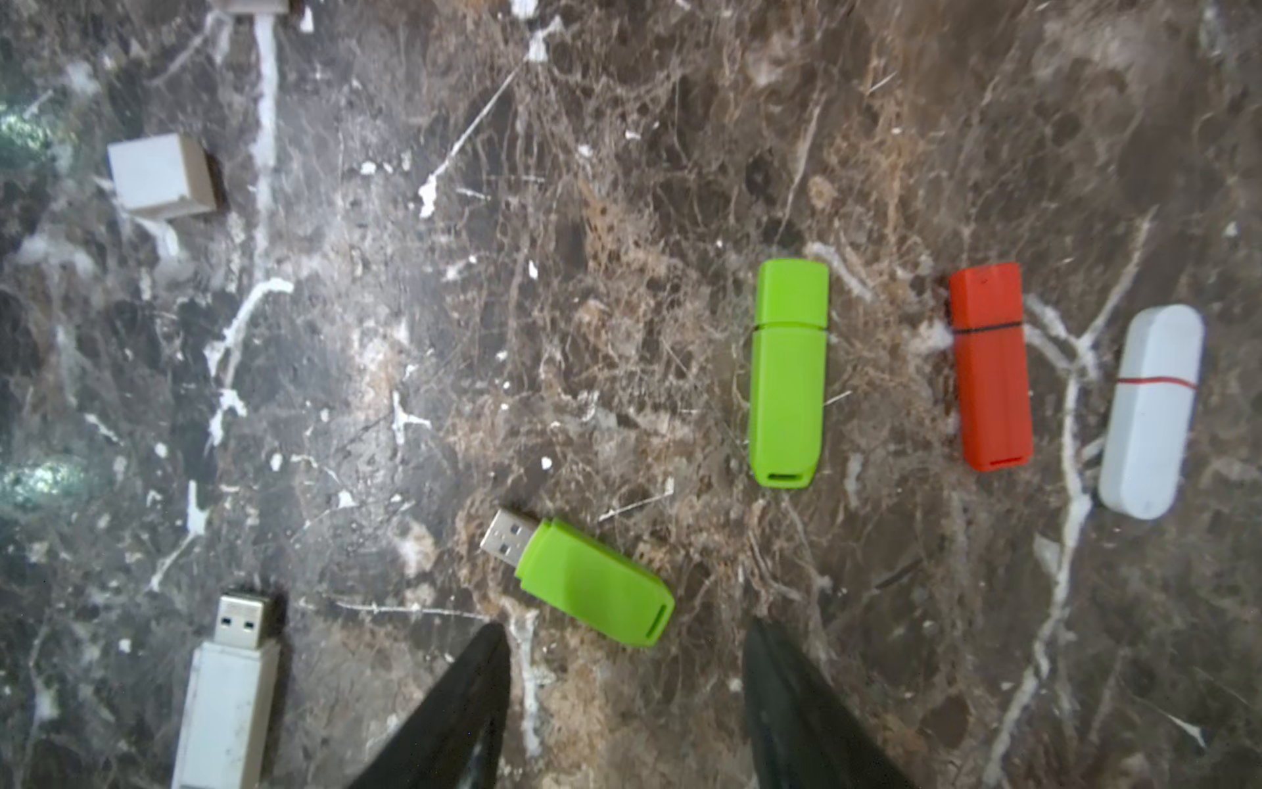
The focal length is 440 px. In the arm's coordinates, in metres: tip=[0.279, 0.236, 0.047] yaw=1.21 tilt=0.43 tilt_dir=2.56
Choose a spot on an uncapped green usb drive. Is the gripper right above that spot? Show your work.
Uncapped green usb drive: pixel (587, 580)
Spot straight below the gripper: (622, 583)
Gap right in the picture ≈ -0.010 m
Gap up in the picture ≈ 0.001 m
Picture right, in the arm's axes = (cos(yaw), sin(yaw)) = (cos(1.21), sin(1.21)) = (0.353, 0.936)
Picture up, in the arm's axes = (-sin(yaw), cos(yaw)) = (-0.936, 0.353)
Move = gap right × picture right + gap up × picture up = -0.010 × (0.353, 0.936) + 0.001 × (-0.936, 0.353) = (-0.004, -0.009) m
Goal = tip + move = (0.279, 0.236) + (-0.004, -0.009) = (0.275, 0.227) m
Length of the move = √((-0.004)² + (-0.009)²) = 0.010 m
Lined up (within 0.02 m)? 0.010 < 0.02, so yes
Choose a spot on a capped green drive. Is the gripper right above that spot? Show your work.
Capped green drive: pixel (786, 382)
Spot straight below the gripper: (622, 583)
Gap right in the picture ≈ 0.044 m
Gap up in the picture ≈ 0.052 m
Picture right, in the arm's axes = (cos(yaw), sin(yaw)) = (cos(1.21), sin(1.21)) = (0.353, 0.936)
Picture up, in the arm's axes = (-sin(yaw), cos(yaw)) = (-0.936, 0.353)
Move = gap right × picture right + gap up × picture up = 0.044 × (0.353, 0.936) + 0.052 × (-0.936, 0.353) = (-0.033, 0.060) m
Goal = tip + move = (0.279, 0.236) + (-0.033, 0.060) = (0.246, 0.296) m
Length of the move = √((-0.033)² + 0.060²) = 0.068 m
Lined up (within 0.02 m)? 0.068 ≥ 0.02, so no
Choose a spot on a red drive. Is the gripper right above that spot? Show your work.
Red drive: pixel (991, 369)
Spot straight below the gripper: (622, 583)
Gap right in the picture ≈ 0.105 m
Gap up in the picture ≈ 0.056 m
Picture right, in the arm's axes = (cos(yaw), sin(yaw)) = (cos(1.21), sin(1.21)) = (0.353, 0.936)
Picture up, in the arm's axes = (-sin(yaw), cos(yaw)) = (-0.936, 0.353)
Move = gap right × picture right + gap up × picture up = 0.105 × (0.353, 0.936) + 0.056 × (-0.936, 0.353) = (-0.015, 0.118) m
Goal = tip + move = (0.279, 0.236) + (-0.015, 0.118) = (0.264, 0.354) m
Length of the move = √((-0.015)² + 0.118²) = 0.119 m
Lined up (within 0.02 m)? 0.119 ≥ 0.02, so no
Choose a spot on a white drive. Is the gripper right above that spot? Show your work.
White drive: pixel (1151, 409)
Spot straight below the gripper: (622, 583)
Gap right in the picture ≈ 0.155 m
Gap up in the picture ≈ 0.045 m
Picture right, in the arm's axes = (cos(yaw), sin(yaw)) = (cos(1.21), sin(1.21)) = (0.353, 0.936)
Picture up, in the arm's axes = (-sin(yaw), cos(yaw)) = (-0.936, 0.353)
Move = gap right × picture right + gap up × picture up = 0.155 × (0.353, 0.936) + 0.045 × (-0.936, 0.353) = (0.013, 0.161) m
Goal = tip + move = (0.279, 0.236) + (0.013, 0.161) = (0.292, 0.397) m
Length of the move = √(0.013² + 0.161²) = 0.162 m
Lined up (within 0.02 m)? 0.162 ≥ 0.02, so no
